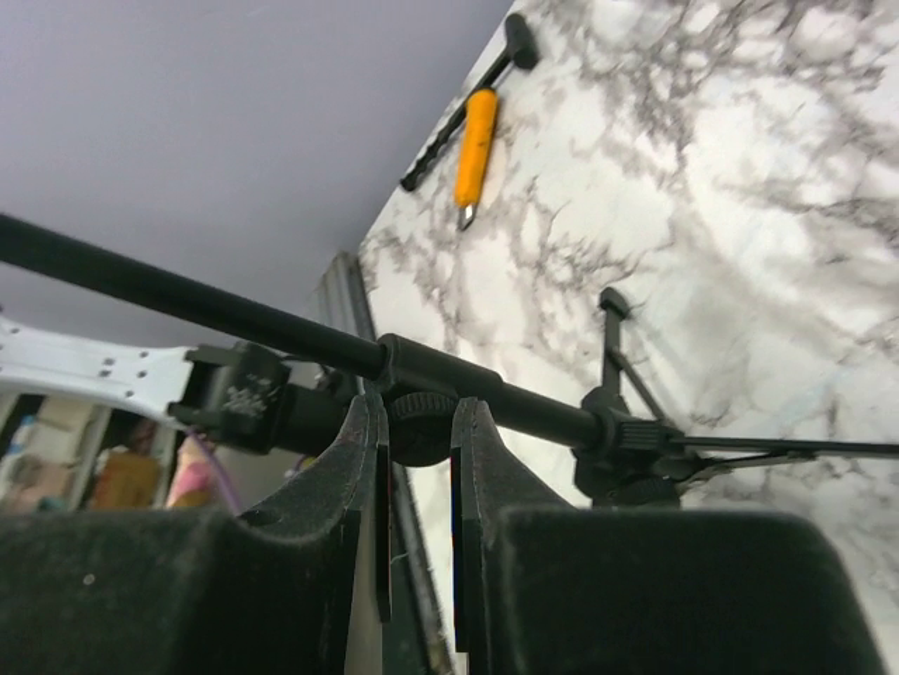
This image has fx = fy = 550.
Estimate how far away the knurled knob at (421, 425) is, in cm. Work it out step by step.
True size ≈ 2.0 cm
Edges: (421, 393), (421, 466)
Apparent size = 466 - 393 = 73 px
Depth = focal length × true size / apparent size = 550 × 2.0 / 73 = 15.1 cm
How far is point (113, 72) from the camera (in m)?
0.562
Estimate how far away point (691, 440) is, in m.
0.227
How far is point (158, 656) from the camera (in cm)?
3.0
